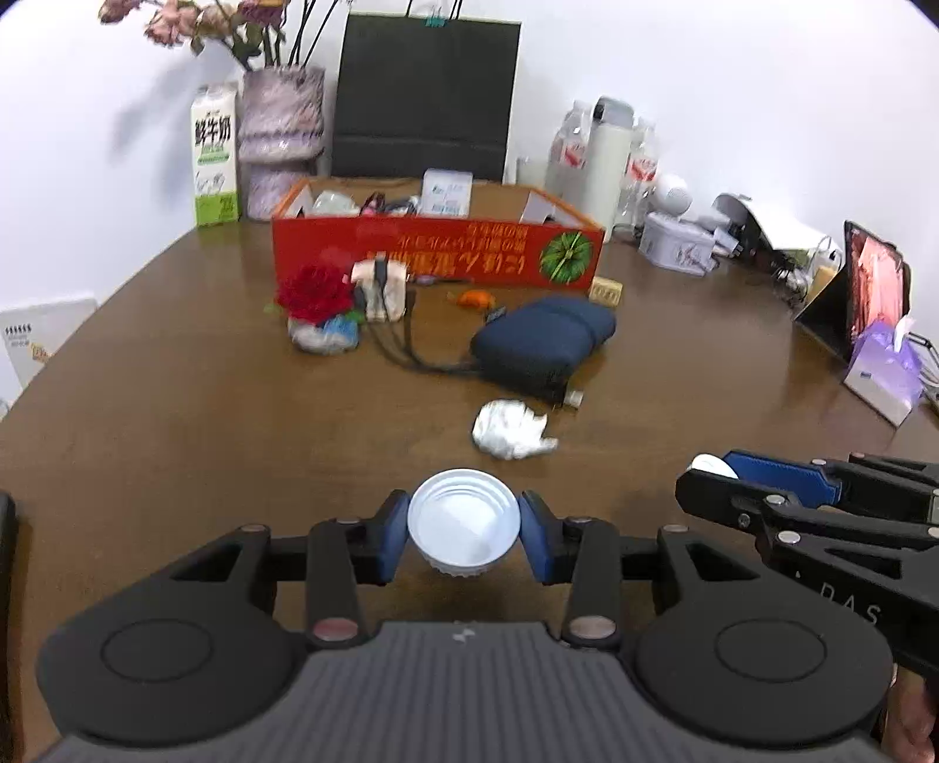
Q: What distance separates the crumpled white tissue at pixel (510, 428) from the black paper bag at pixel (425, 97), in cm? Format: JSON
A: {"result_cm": 52.9}
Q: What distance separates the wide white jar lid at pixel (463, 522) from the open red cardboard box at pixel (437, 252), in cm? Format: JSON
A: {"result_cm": 31.7}
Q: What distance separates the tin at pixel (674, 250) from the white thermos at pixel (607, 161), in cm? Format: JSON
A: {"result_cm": 16.7}
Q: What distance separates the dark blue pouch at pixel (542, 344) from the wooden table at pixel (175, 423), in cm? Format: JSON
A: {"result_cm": 23.9}
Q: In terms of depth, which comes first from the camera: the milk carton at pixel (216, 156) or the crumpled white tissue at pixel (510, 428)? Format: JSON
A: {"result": "crumpled white tissue"}
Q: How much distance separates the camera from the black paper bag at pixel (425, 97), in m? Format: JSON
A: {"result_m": 0.520}
